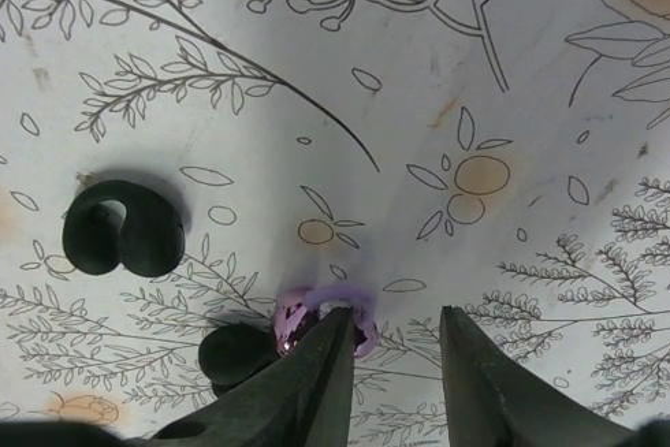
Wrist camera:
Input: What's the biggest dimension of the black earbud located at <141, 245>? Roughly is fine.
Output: around 1 in
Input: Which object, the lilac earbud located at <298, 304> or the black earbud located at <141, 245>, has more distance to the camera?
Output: the lilac earbud
